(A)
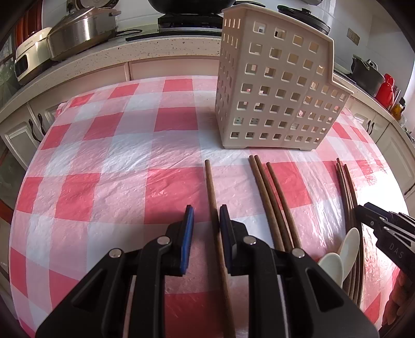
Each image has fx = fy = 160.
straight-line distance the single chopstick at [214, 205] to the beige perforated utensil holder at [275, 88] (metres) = 0.117
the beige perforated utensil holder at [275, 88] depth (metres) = 0.118
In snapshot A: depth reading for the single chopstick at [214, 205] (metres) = 0.137
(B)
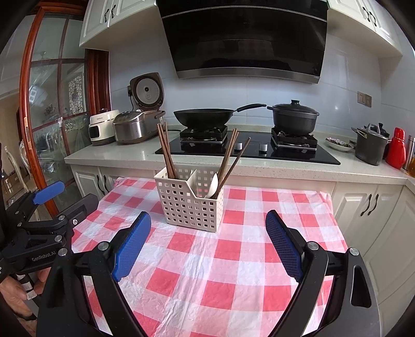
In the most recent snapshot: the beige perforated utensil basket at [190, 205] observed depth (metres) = 0.358
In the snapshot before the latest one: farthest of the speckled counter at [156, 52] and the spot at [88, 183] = speckled counter at [156, 52]
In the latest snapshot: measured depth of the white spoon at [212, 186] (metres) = 0.346
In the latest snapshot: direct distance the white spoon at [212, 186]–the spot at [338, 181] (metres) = 0.518
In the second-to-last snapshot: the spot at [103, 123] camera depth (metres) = 0.198
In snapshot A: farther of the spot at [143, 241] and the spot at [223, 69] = spot at [223, 69]
